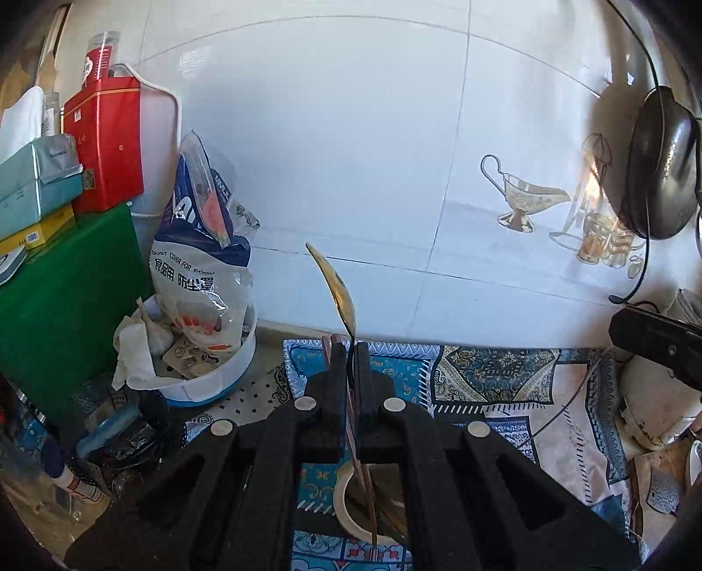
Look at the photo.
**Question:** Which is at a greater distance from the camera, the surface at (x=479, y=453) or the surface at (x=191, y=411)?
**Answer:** surface at (x=191, y=411)

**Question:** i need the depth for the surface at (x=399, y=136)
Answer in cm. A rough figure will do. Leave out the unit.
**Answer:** 25

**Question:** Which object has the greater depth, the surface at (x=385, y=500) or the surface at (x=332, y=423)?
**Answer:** surface at (x=385, y=500)

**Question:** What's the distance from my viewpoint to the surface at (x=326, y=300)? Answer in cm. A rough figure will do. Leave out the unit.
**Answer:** 38

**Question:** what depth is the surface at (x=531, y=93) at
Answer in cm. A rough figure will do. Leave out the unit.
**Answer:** 19

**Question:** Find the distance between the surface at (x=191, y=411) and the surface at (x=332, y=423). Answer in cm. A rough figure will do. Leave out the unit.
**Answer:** 29

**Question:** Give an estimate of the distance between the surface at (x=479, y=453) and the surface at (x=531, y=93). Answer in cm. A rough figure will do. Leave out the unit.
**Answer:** 33

